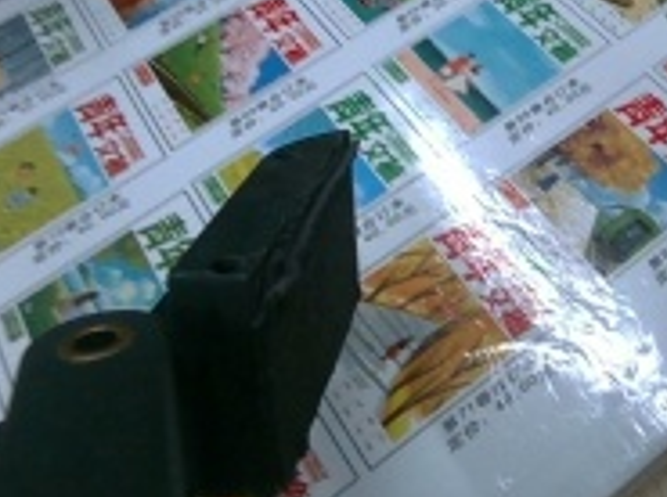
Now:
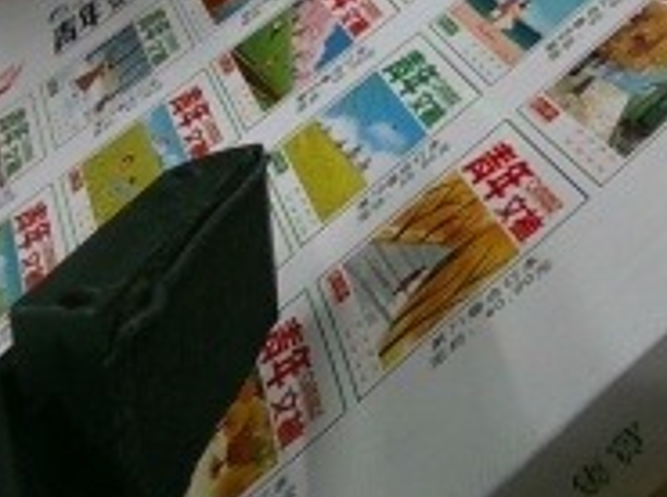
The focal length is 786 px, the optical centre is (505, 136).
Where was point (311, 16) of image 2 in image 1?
[241, 35]
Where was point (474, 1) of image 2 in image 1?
[421, 51]
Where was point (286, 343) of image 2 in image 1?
hidden
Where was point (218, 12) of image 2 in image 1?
[129, 16]
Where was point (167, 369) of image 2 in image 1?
on the gripper
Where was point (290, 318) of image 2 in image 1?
hidden
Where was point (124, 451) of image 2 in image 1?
on the gripper
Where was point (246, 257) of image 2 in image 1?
on the gripper
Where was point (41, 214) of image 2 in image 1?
out of view
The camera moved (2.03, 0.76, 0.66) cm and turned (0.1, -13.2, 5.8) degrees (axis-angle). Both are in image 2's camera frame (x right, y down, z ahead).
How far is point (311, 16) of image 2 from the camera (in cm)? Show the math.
In image 1: (241, 35)
Lens distortion: small
With the camera's turn undone = (241, 35) rotated by (-0.1, 13.2, -5.8) degrees = (423, 58)
Disparity in x = 423 − 311 = 112 px
Pixels from centre = 423 − 505 = -82 px
Depth = (focal length × move right − pixels from centre × move ahead) ÷ disparity = (786 × 2.03 − (-82) × 0.66) ÷ 112 = (1595.58 − (-54.12)) ÷ 112 = 1649.7 ÷ 112 = 14.7 cm
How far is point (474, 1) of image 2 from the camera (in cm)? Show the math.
In image 1: (421, 51)
Lens distortion: small
With the camera's turn undone = (421, 51) rotated by (-0.1, 13.2, -5.8) degrees = (594, 52)
Disparity in x = 594 − 474 = 120 px
Pixels from centre = 594 − 505 = 89 px
Depth = (focal length × move right − pixels from centre × move ahead) ÷ disparity = (786 × 2.03 − 89 × 0.66) ÷ 120 = (1595.58 − 58.74) ÷ 120 = 1536.84 ÷ 120 = 12.8 cm
